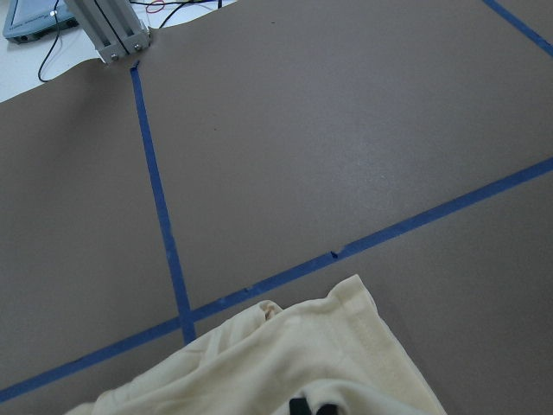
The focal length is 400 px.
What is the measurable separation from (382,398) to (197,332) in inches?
5.79

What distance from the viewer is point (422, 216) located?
0.32 m

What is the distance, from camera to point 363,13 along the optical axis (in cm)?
46.7

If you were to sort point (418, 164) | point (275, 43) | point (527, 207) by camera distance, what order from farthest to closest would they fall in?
point (275, 43)
point (418, 164)
point (527, 207)

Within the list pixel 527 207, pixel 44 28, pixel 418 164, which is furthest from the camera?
pixel 44 28

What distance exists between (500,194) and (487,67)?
0.14 metres

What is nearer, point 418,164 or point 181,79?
point 418,164

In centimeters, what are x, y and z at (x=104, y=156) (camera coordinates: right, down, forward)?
(-18.9, -5.4, 43.8)

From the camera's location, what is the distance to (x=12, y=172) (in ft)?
1.51

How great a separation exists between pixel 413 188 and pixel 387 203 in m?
0.03

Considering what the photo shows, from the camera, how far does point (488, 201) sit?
31.0cm

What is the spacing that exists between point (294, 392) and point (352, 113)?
256 mm

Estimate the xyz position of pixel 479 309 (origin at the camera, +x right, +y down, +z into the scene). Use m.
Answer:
(0.136, 0.070, 0.270)

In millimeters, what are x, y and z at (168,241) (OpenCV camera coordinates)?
(-98, 32, 359)

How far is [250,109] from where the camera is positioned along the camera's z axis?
42.6cm

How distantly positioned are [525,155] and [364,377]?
220mm

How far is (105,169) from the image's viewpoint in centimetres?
42.7

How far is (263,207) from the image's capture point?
35.5 centimetres

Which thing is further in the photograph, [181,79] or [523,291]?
[181,79]

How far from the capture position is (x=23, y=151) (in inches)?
18.77

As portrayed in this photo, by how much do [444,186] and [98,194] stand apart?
0.33 meters

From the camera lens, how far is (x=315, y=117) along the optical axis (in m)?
0.40
